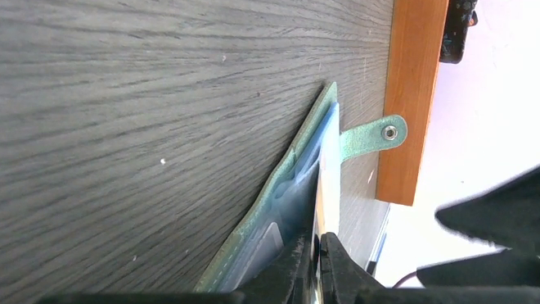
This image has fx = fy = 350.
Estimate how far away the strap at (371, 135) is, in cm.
21.0
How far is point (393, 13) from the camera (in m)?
0.335
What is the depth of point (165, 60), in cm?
7.2
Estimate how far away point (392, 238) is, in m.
0.766
